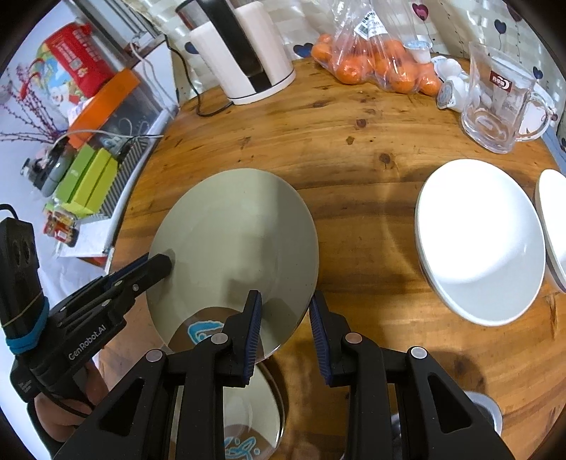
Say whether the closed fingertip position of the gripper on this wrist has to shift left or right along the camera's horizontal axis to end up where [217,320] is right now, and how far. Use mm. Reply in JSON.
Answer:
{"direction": "left", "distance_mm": 48}

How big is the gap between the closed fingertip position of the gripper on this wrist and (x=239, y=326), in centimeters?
4.6

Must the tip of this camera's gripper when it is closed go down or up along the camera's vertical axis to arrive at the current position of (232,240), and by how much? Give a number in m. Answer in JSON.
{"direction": "up", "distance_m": 0.037}

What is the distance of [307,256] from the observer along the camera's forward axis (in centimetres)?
12.3

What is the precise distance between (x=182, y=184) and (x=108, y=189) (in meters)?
0.27

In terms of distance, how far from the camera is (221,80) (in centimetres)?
29.9

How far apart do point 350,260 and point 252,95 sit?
0.32 m

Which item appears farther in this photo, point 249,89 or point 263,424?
point 249,89

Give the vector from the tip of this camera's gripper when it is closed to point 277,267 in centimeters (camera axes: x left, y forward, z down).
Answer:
(0.4, 0.6, -1.9)

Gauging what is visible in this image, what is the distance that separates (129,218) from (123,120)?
0.35 m

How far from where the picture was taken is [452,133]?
17.8 cm

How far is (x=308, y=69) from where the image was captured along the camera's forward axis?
327 millimetres

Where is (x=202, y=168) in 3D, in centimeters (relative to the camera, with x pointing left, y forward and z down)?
(11.9, 29.6, -10.7)

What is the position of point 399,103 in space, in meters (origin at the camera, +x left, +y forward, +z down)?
(-0.158, 0.220, -0.185)

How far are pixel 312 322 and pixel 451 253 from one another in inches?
4.26

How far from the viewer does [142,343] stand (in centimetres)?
21.9

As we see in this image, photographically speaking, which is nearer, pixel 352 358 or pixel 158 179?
pixel 352 358

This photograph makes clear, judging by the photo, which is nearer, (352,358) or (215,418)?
(215,418)

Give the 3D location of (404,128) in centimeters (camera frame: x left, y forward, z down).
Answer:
(-14.4, 20.2, -13.2)

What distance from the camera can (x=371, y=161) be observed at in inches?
7.94

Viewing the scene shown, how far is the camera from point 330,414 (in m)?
0.13

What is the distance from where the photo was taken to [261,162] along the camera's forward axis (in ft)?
0.83

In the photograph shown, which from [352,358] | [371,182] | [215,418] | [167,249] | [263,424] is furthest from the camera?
[371,182]

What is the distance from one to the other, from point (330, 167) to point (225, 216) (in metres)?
0.12

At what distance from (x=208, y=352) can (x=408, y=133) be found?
0.27 meters

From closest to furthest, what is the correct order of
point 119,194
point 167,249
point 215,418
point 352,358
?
point 215,418 → point 352,358 → point 167,249 → point 119,194

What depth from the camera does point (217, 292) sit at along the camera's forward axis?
151mm
